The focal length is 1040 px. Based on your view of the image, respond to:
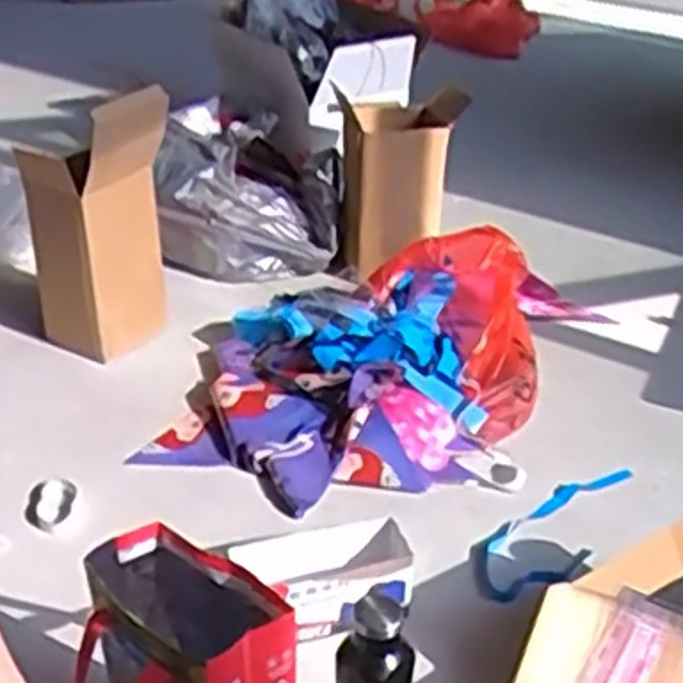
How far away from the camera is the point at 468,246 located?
169.6 centimetres

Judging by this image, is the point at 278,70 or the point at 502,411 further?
the point at 278,70

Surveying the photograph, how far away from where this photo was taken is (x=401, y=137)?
1896 millimetres

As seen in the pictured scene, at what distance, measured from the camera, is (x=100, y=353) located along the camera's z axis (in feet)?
5.697

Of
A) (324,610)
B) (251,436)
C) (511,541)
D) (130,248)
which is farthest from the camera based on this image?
(130,248)

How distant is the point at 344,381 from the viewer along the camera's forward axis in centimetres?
158.5

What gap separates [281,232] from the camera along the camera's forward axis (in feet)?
6.608

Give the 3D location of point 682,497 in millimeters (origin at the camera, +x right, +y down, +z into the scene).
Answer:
(501, 229, 1511)

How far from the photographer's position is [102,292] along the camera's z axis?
171.2 centimetres

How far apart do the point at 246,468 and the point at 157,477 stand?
0.133m

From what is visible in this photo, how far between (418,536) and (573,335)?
2.031 ft

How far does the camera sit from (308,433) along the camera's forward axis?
154.3cm

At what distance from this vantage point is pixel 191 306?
1872 millimetres

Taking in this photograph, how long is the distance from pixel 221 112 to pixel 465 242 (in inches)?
30.57

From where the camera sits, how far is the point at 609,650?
55.5 centimetres

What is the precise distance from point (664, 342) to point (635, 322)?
0.220 ft

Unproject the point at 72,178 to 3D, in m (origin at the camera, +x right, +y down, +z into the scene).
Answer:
(-0.408, -0.246, 1.590)

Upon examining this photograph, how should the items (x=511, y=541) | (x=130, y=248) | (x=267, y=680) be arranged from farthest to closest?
(x=130, y=248) → (x=511, y=541) → (x=267, y=680)

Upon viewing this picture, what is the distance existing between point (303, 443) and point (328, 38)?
3.464ft

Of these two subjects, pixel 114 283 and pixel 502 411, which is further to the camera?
pixel 114 283

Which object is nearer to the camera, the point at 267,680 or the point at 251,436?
the point at 267,680

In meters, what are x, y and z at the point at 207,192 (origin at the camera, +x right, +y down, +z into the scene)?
(-0.256, -0.283, 1.998)

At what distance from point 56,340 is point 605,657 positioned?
55.08 inches
